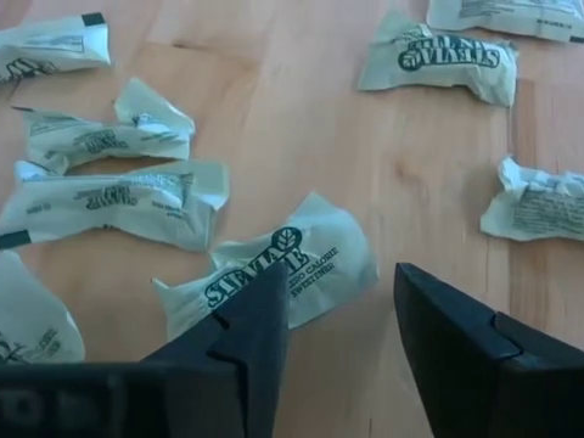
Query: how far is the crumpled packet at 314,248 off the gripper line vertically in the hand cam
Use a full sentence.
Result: In the gripper frame, the vertical correction needed to align with the crumpled packet at 314,248 is 0.9 cm up.
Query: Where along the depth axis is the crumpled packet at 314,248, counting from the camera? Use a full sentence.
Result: The camera sees the crumpled packet at 314,248 at a depth of 11.0 cm.
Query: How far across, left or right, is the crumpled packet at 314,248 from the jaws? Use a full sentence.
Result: The arm's lateral step to align the jaws with the crumpled packet at 314,248 is 1.0 cm to the left.
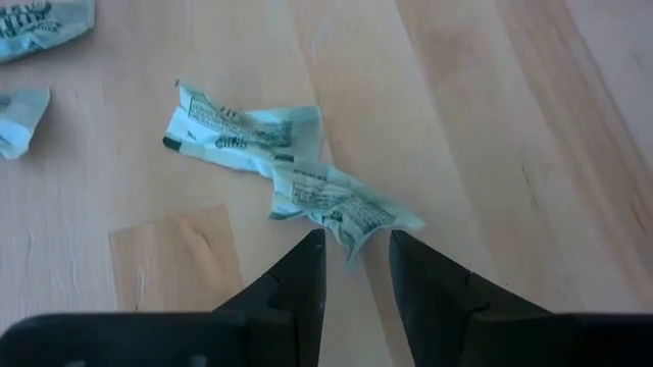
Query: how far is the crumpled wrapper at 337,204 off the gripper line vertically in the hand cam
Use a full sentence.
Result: In the gripper frame, the vertical correction needed to align with the crumpled wrapper at 337,204 is 1.0 cm up.
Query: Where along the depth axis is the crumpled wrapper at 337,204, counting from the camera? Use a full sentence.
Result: The camera sees the crumpled wrapper at 337,204 at a depth of 11.5 cm.
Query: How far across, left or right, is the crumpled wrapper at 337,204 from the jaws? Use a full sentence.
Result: The arm's lateral step to align the jaws with the crumpled wrapper at 337,204 is 0.7 cm to the left.
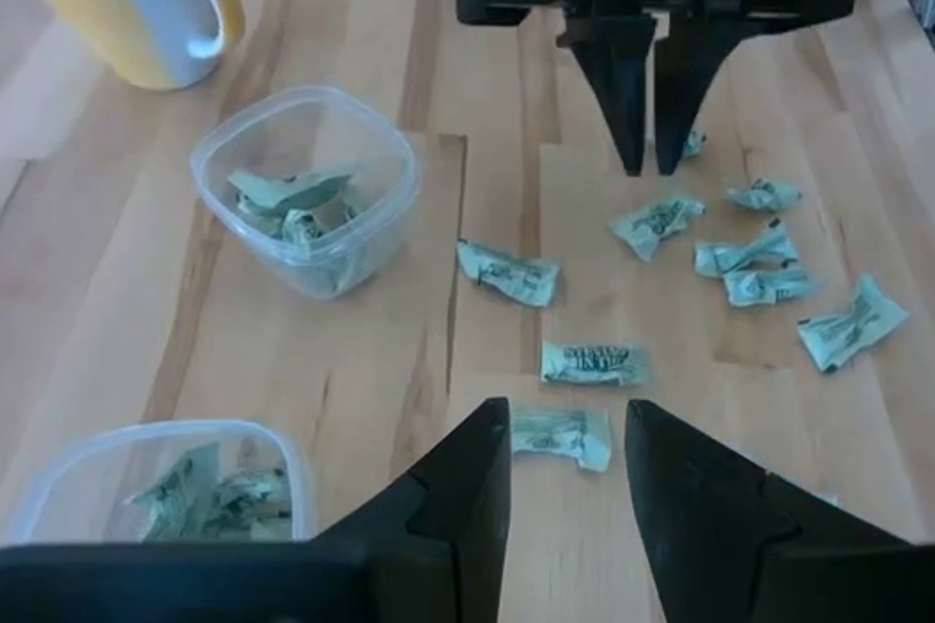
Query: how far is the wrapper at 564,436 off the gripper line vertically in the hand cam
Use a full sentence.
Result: In the gripper frame, the vertical correction needed to align with the wrapper at 564,436 is 7.8 cm down.
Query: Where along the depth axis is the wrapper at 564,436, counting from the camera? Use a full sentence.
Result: The camera sees the wrapper at 564,436 at a depth of 25.4 cm.
